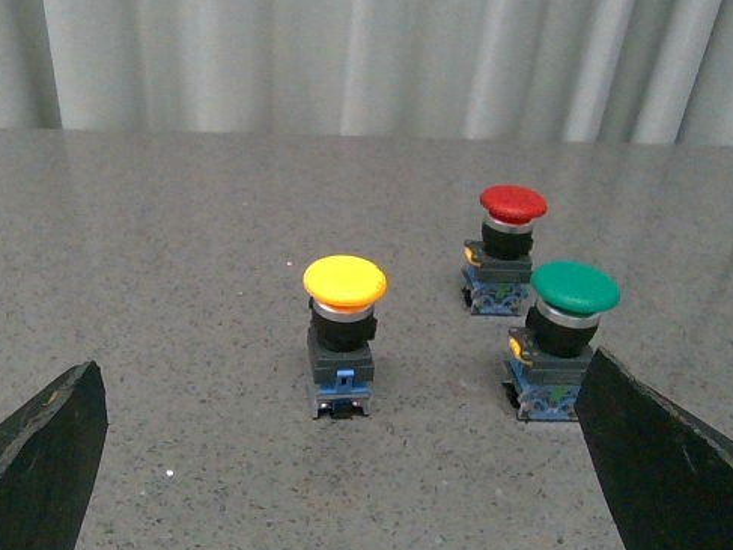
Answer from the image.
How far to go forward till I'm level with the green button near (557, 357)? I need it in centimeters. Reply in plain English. Counting only the direction the gripper points, the green button near (557, 357) is ahead of the jaw tips by 14.5 cm.
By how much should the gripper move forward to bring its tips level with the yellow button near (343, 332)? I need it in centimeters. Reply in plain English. The approach-axis offset between the TCP and the yellow button near (343, 332) is 14.7 cm.
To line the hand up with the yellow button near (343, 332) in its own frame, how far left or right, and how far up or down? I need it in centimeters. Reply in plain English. The alignment correction needed for the yellow button near (343, 332) in the tool frame is 2.2 cm to the right and 10.4 cm down.
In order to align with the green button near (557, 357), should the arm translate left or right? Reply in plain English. To reach the green button near (557, 357), the hand has to go right.
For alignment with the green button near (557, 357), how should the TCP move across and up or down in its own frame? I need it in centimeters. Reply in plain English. The in-plane displacement from the gripper axis to the green button near (557, 357) amounts to 12.6 cm to the right and 11.9 cm down.
